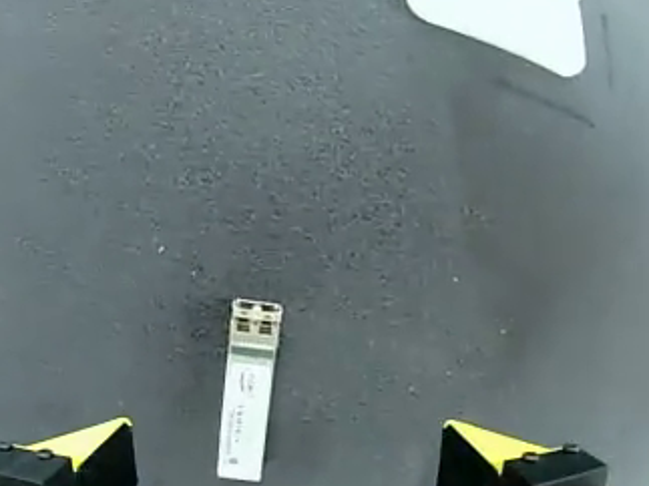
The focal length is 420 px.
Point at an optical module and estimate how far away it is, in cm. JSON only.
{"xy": [246, 416], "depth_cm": 12.4}
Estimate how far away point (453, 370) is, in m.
0.133
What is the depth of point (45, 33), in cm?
12.1
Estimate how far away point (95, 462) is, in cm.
8.2
